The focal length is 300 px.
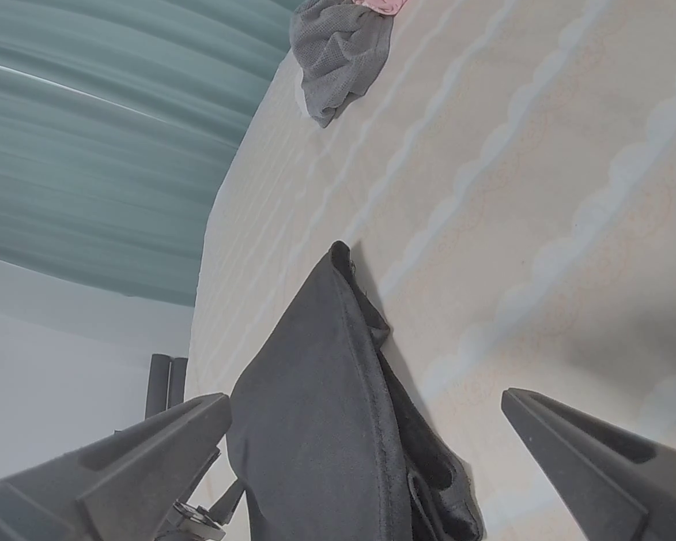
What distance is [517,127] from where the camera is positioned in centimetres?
14.2

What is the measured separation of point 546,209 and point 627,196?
1.53 inches

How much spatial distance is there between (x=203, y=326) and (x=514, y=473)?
878mm

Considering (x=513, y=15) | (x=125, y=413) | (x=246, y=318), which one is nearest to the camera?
(x=513, y=15)

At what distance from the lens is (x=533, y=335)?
0.118 meters

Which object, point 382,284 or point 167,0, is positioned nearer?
point 382,284

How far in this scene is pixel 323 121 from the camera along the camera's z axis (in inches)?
15.03

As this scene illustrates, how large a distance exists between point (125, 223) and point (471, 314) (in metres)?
2.351

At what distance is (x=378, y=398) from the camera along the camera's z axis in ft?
0.575

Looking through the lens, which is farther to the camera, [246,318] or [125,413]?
[125,413]

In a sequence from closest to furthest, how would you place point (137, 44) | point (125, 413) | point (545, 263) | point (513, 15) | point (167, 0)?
point (545, 263), point (513, 15), point (167, 0), point (137, 44), point (125, 413)

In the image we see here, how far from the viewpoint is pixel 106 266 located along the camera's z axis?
2.064 metres

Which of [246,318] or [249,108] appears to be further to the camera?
[249,108]

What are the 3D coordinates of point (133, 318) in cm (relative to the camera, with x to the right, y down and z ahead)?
(-170.8, 41.9, 224.3)

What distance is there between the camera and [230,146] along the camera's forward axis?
159.7 cm

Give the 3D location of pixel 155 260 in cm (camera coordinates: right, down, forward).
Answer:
(-143.7, -6.3, 217.3)

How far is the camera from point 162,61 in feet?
3.792

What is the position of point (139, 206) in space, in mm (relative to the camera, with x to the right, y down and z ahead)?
(-1350, -409, 1797)

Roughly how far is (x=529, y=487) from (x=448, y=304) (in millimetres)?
102

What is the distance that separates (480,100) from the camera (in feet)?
0.551

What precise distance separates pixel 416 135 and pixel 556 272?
0.510ft

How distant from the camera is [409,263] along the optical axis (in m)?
0.199

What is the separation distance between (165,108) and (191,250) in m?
1.125
